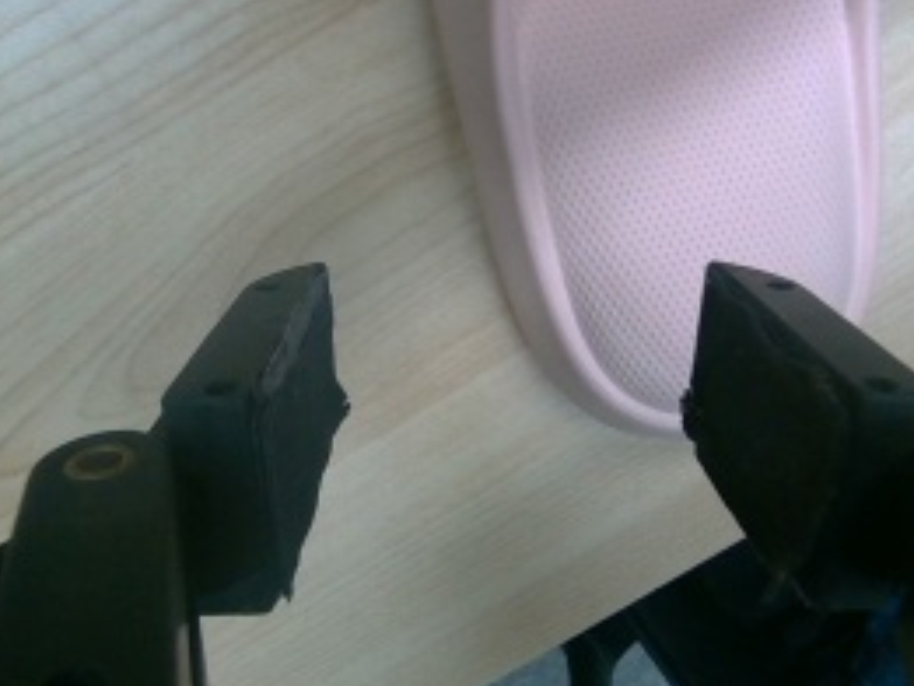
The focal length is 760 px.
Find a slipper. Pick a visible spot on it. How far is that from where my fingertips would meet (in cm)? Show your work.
Where the fingertips would meet: pixel (499, 310), depth ≈ 10.8 cm
Slipper: pixel (663, 43), depth ≈ 18.6 cm
Forward = object depth - fingertip depth = 18.6 - 10.8 = 7.8 cm
Right of the fingertips ≈ 4.4 cm
Down from the fingertips ≈ -6.9 cm
Total distance = √(forward² + right² + down²) = √(7.8² + 4.4² + (-6.9)²) = 11.3 cm
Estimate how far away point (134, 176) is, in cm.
18.4
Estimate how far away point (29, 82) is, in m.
0.177
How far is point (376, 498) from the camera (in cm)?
20.8
